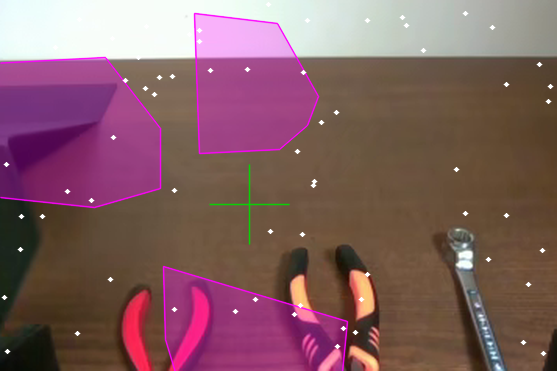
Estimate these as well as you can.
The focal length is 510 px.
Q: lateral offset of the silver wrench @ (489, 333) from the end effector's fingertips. 10.6 cm right.
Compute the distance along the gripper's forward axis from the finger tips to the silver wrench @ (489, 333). 14.9 cm.
